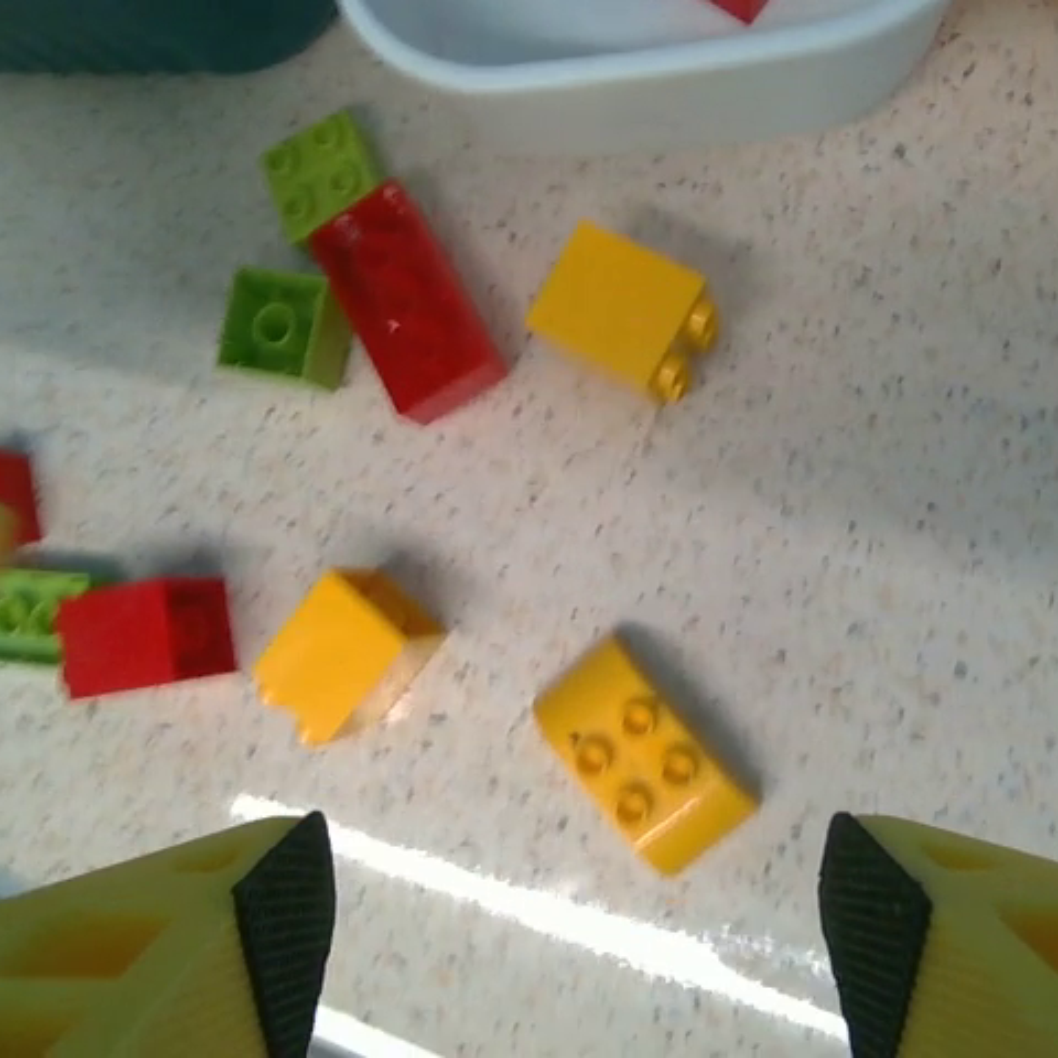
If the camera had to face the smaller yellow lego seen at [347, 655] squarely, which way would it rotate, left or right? left
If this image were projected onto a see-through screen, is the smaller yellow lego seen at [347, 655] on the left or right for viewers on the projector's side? left
